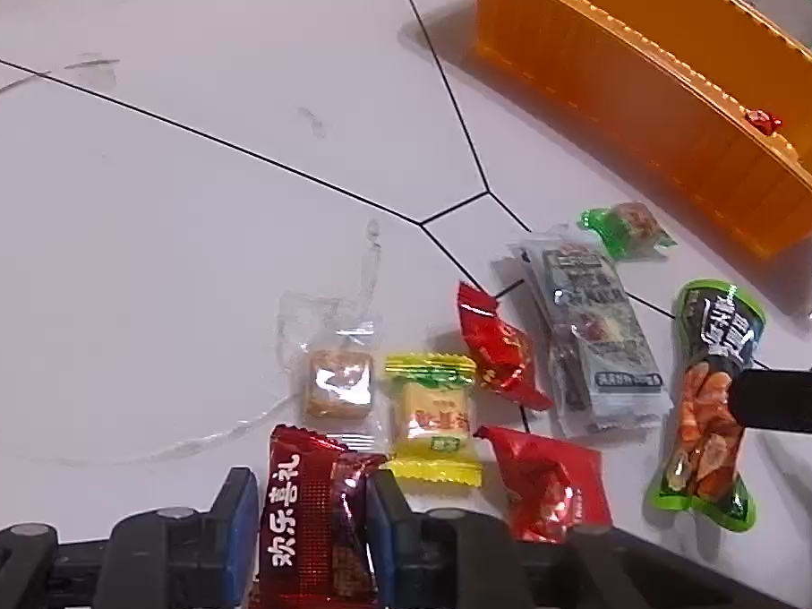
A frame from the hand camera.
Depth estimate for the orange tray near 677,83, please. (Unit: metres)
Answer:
0.270 m
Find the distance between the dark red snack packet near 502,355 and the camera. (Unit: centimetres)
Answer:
21.9 cm
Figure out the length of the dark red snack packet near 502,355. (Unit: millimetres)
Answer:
44 mm
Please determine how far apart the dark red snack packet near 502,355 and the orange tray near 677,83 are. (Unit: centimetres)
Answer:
17.3 cm
